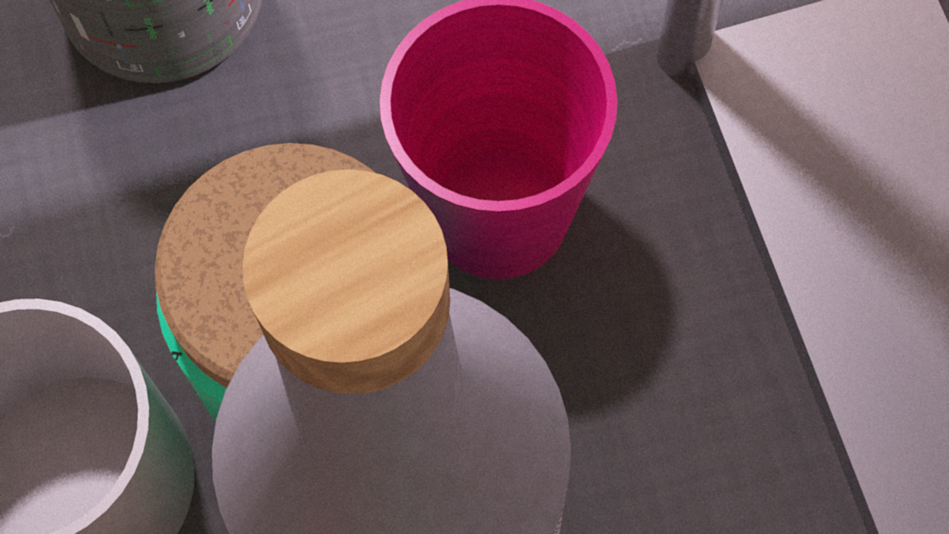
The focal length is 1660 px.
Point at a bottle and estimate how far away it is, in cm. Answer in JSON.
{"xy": [380, 382], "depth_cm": 25.0}
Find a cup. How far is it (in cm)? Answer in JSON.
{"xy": [499, 127], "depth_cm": 55.9}
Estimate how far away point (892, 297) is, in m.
0.543
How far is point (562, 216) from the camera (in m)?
0.506
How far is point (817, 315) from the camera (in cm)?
54.2
